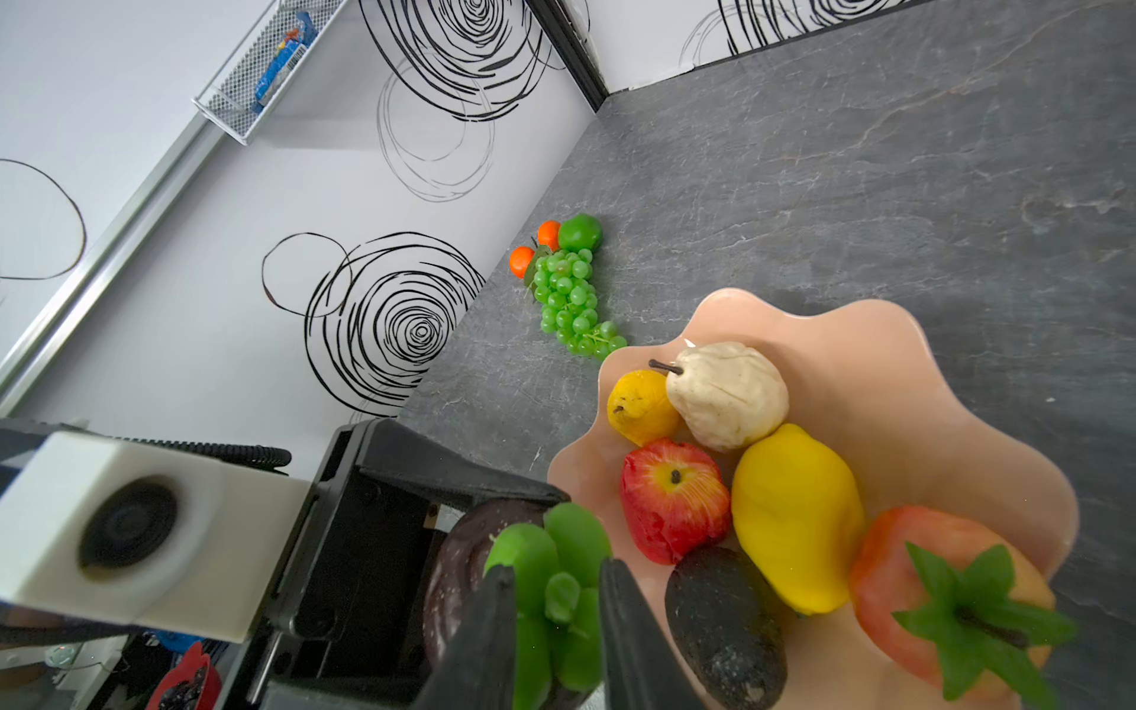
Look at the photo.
If paint floods the photo upward from the bottom, does the knobbly beige fruit at (728, 394) stay clear of it longer than the yellow lemon? yes
Would it be wrong to deny that the red-orange plastic strawberry at (933, 584) is to the right of the red apple, from the camera's perspective? yes
If a hook dragged the yellow lemon horizontally until it reached the nearer side edge of the picture, would it move right or left? right
Calling sorted(objects, key=lambda o: o.y) on pixel coordinates with y pointing down, which is last, the dark speckled oval fruit at (725, 620) or the red apple? the dark speckled oval fruit
If the arm on the image's left takes whichever of the two is further left, which does it take, the red-orange plastic strawberry at (933, 584) or the knobbly beige fruit at (728, 394)? the knobbly beige fruit
